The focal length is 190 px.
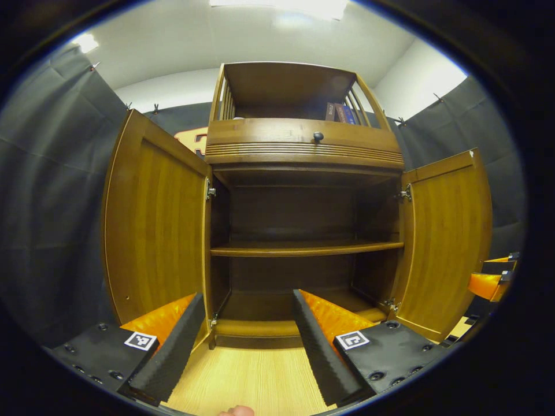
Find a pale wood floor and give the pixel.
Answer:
(254,381)

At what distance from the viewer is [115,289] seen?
12.2 cm

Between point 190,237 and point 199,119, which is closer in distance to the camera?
point 190,237

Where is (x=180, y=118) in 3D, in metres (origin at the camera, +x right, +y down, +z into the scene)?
(-0.603, -0.677, 0.948)

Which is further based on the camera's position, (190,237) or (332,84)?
(332,84)

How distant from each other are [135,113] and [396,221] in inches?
26.64

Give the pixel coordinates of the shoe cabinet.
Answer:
(303, 144)

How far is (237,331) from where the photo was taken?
0.408 meters

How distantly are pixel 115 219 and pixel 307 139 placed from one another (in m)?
0.452

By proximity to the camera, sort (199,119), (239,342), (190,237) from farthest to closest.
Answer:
(199,119) > (239,342) > (190,237)

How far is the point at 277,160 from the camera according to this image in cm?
43.4

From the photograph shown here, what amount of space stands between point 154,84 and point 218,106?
1478 millimetres

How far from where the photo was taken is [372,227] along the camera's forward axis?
0.656 m

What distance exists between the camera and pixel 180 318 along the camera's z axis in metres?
0.088

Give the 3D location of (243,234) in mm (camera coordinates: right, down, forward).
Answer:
(-140, 126, 744)

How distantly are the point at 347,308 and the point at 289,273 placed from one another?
12.28 inches

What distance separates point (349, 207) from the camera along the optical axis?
805 mm

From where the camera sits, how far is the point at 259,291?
29.38 inches

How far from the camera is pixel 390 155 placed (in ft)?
1.498

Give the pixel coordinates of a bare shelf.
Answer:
(306, 248)
